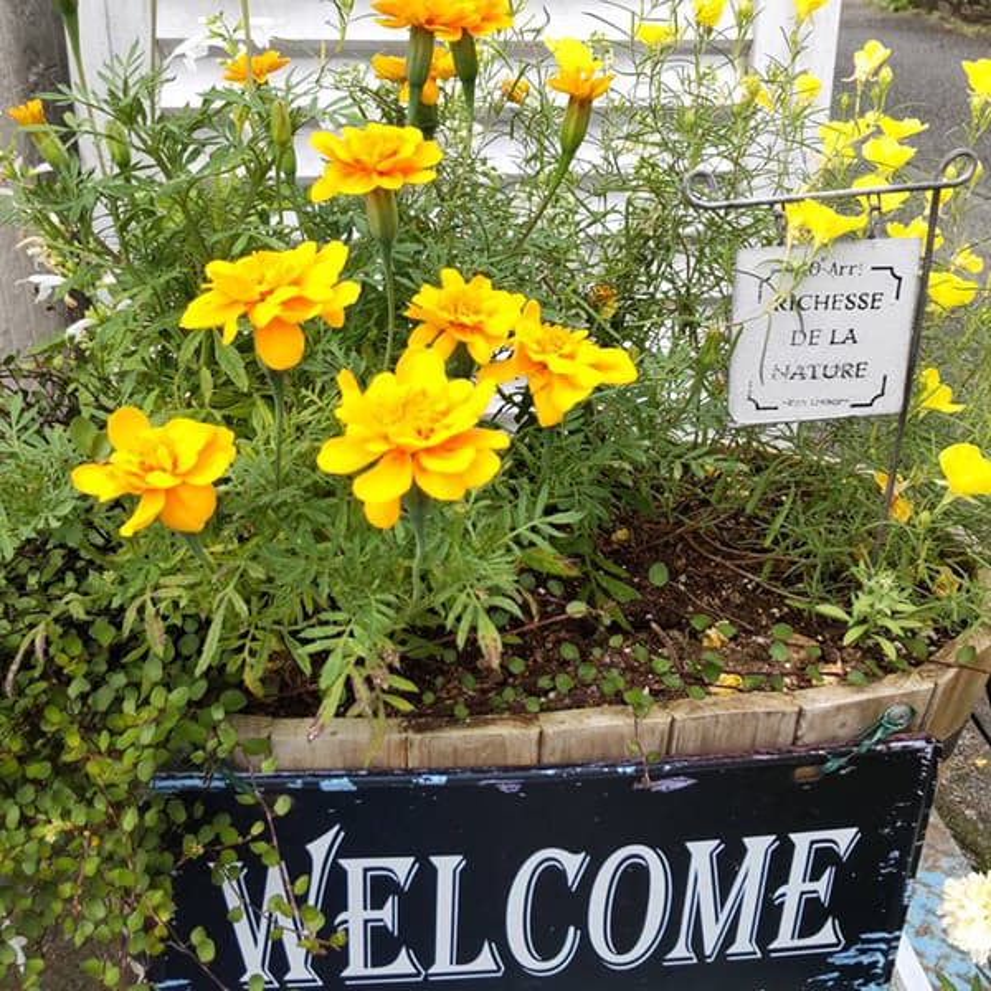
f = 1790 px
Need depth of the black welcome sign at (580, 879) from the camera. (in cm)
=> 80.2 cm.
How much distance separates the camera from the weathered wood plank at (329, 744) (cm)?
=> 76.4 cm.
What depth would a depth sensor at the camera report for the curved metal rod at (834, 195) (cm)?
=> 74.7 cm.
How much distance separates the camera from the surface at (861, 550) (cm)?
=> 84.7 cm.
